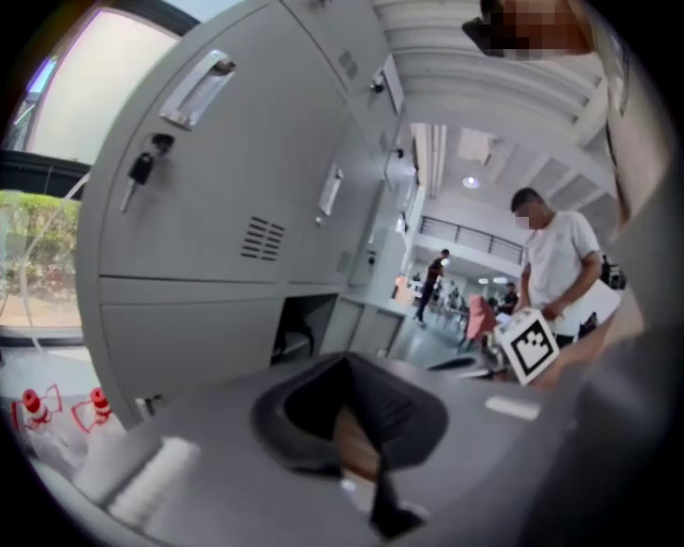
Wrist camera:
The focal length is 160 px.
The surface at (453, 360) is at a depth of 19.8 cm.
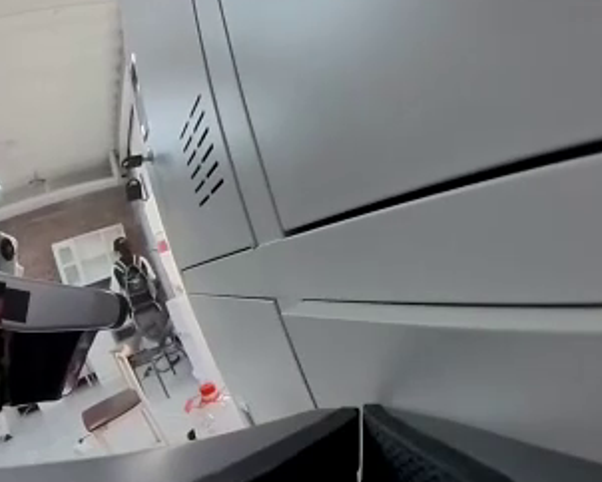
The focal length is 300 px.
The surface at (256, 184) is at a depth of 14.4 cm.
